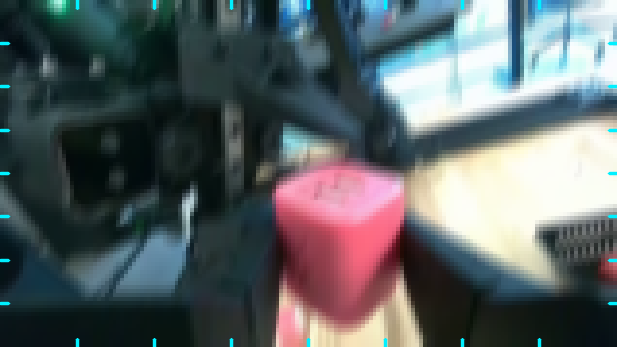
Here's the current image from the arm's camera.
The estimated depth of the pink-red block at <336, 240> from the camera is 8.5cm.
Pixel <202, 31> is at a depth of 12.4cm.
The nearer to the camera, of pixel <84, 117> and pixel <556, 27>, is pixel <84, 117>.
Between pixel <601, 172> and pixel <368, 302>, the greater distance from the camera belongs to pixel <601, 172>.
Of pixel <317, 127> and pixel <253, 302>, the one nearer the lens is pixel <253, 302>.
